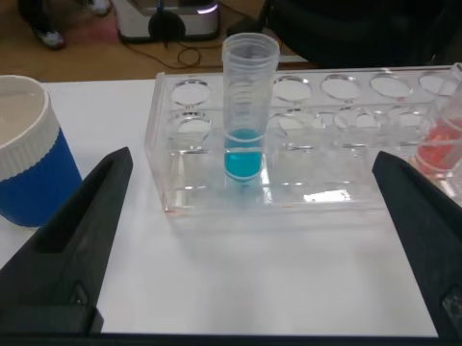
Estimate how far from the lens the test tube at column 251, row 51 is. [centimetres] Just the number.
16.7
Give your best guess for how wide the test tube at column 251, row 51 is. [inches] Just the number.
1.0
